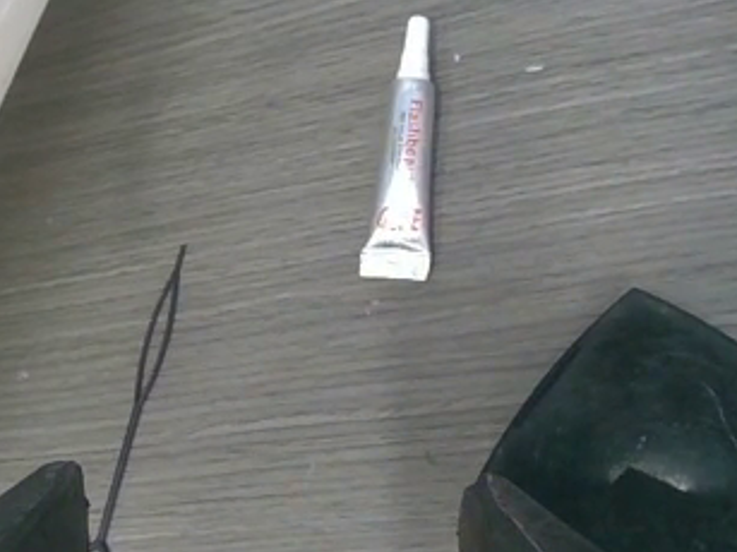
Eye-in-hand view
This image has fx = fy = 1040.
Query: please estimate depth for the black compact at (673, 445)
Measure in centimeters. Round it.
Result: 24 centimeters.
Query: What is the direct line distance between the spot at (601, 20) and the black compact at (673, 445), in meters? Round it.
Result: 0.11 meters.
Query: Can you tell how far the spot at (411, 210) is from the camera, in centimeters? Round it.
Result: 28 centimeters.
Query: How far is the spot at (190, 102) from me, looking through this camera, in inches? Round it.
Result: 13 inches.
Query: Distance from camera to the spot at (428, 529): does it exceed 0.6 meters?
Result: No.
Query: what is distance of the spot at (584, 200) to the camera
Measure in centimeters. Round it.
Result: 27 centimeters.
